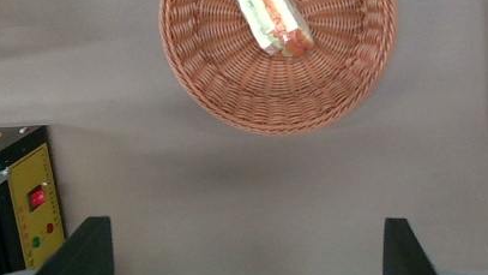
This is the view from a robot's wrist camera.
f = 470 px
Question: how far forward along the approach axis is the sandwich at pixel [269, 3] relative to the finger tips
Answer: ~0.372 m

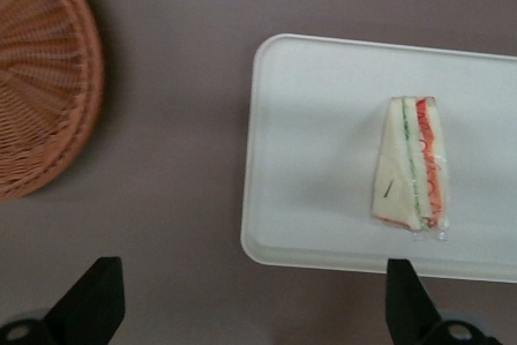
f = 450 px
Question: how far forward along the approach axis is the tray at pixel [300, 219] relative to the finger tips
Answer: ~0.339 m

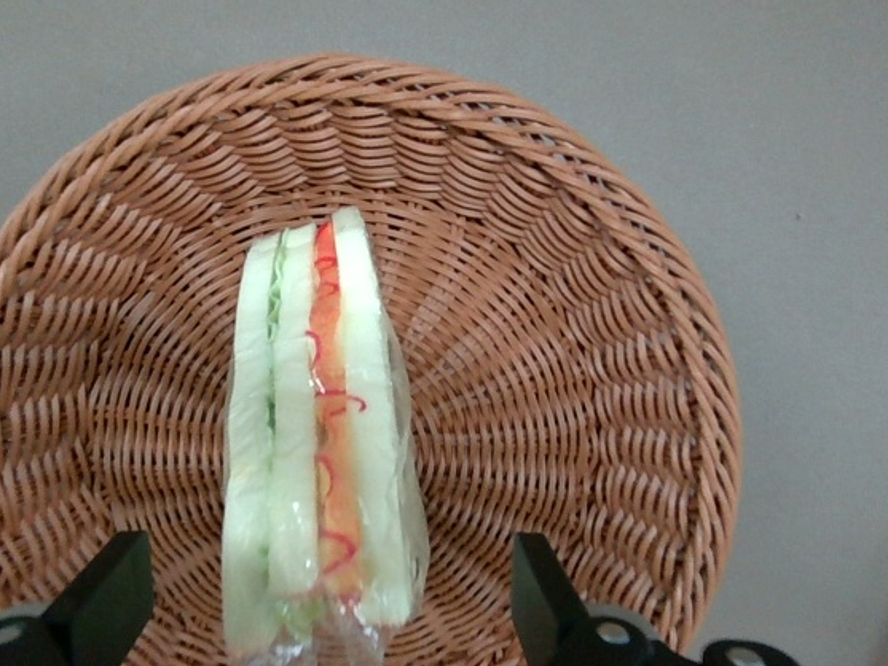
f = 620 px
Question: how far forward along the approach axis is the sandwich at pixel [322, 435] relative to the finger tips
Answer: ~0.009 m

